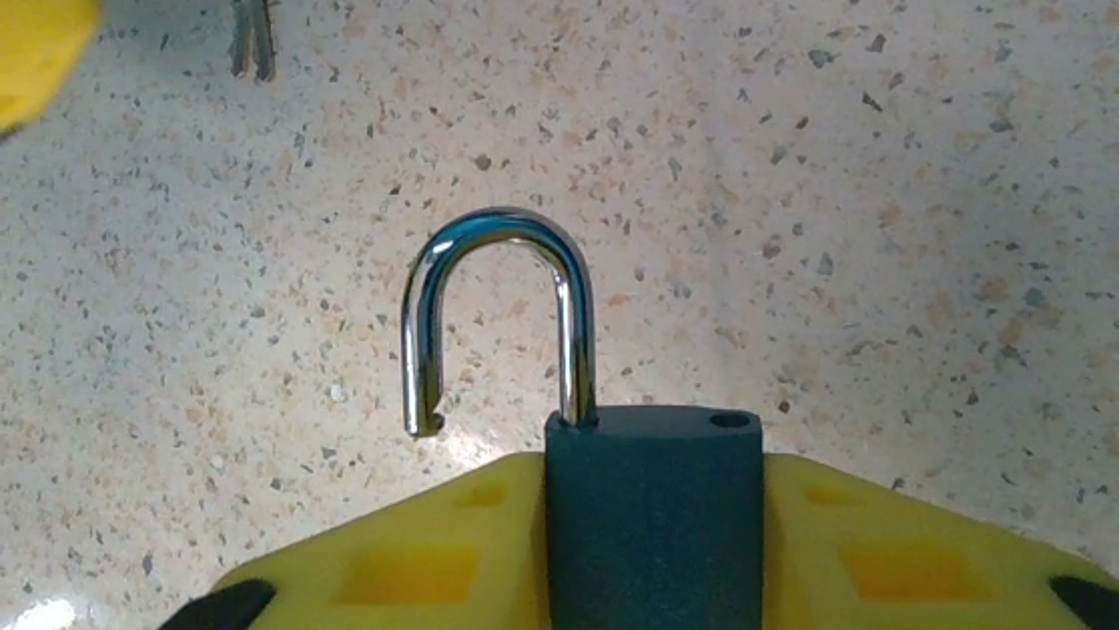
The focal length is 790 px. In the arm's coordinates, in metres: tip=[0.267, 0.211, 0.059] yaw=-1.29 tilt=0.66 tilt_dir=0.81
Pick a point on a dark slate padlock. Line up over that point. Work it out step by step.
Dark slate padlock: pixel (654, 538)
Going straight down, the gripper lands at: (656, 496)
Offset right in the image ≈ 0.004 m
Offset up in the image ≈ -0.001 m
Image right, in the arm's axes = (cos(yaw), sin(yaw)) = (cos(-1.29), sin(-1.29)) = (0.277, -0.961)
Image up, in the arm's axes = (-sin(yaw), cos(yaw)) = (0.961, 0.277)
Move = offset right * image right + offset up * image up = 0.004 * (0.277, -0.961) + (-0.001) * (0.961, 0.277) = (0.000, -0.004) m
Goal = tip + move = (0.267, 0.211) + (0.000, -0.004) = (0.267, 0.207) m
Length of the move = sqrt(0.000^2 + (-0.004)^2) = 0.004 m
Lined up before moving (within 0.02 m)? 0.004 < 0.02, so yes
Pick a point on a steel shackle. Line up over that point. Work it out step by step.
Steel shackle: pixel (576, 338)
Going straight down, the gripper lands at: (656, 496)
Offset right in the image ≈ -0.004 m
Offset up in the image ≈ 0.020 m
Image right, in the arm's axes = (cos(yaw), sin(yaw)) = (cos(-1.29), sin(-1.29)) = (0.277, -0.961)
Image up, in the arm's axes = (-sin(yaw), cos(yaw)) = (0.961, 0.277)
Move = offset right * image right + offset up * image up = -0.004 * (0.277, -0.961) + 0.020 * (0.961, 0.277) = (0.018, 0.009) m
Goal = tip + move = (0.267, 0.211) + (0.018, 0.009) = (0.285, 0.220) m
Length of the move = sqrt(0.018^2 + 0.009^2) = 0.02012 m
Lined up before moving (within 0.02 m)? 0.02012 >= 0.02, so no
